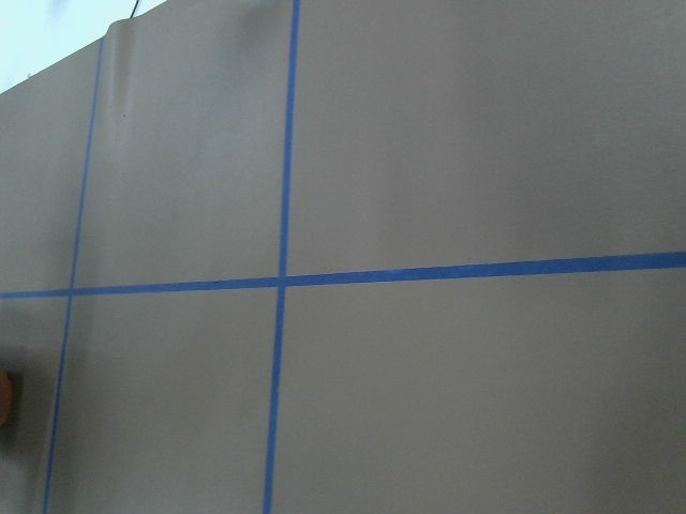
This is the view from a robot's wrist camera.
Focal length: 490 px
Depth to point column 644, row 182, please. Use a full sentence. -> The distance from the camera to point column 644, row 182 comes out to 33.0 cm.
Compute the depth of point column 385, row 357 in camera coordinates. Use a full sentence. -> The z-distance from the camera to point column 385, row 357 is 41.8 cm.
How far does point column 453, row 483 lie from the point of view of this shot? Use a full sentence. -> In camera coordinates, point column 453, row 483 has a depth of 37.0 cm.
